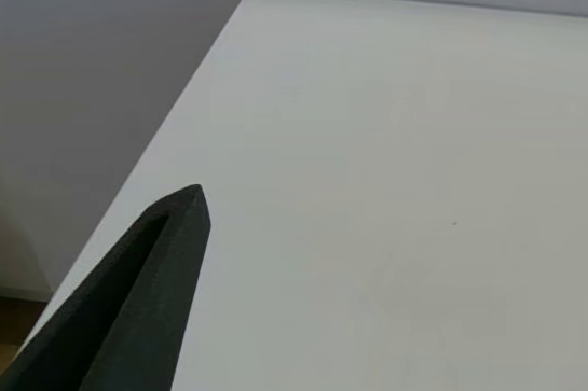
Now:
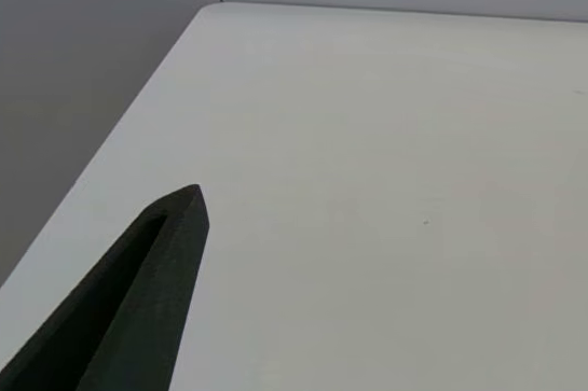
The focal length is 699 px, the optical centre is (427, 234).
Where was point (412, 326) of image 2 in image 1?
[436, 323]
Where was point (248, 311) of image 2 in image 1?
[288, 302]
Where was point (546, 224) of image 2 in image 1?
[565, 228]
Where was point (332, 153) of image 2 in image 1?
[368, 148]
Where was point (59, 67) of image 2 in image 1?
[108, 42]
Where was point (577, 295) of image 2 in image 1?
out of view
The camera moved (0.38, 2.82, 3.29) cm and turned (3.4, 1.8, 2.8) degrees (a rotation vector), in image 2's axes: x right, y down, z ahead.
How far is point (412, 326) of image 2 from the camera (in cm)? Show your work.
In image 1: (436, 323)
Lens distortion: small
Without the rotation = (436, 323) rotated by (-3.4, -1.8, -2.8) degrees = (419, 365)
Parallax in y = 365 − 326 = 39 px
Pixels from centre = 365 − 234 = 131 px
Depth = (focal length × move down − pixels from centre × move ahead) ÷ parallax = (699 × 2.82 − 131 × 3.29) ÷ 39 = (1971.18 − 430.99) ÷ 39 = 1540.19 ÷ 39 = 39.5 cm
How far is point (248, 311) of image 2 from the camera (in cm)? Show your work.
In image 1: (288, 302)
Lens distortion: small
Without the rotation = (288, 302) rotated by (-3.4, -1.8, -2.8) degrees = (268, 352)
Parallax in y = 352 − 311 = 41 px
Pixels from centre = 352 − 234 = 118 px
Depth = (focal length × move down − pixels from centre × move ahead) ÷ parallax = (699 × 2.82 − 118 × 3.29) ÷ 41 = (1971.18 − 388.22) ÷ 41 = 1582.96 ÷ 41 = 38.6 cm
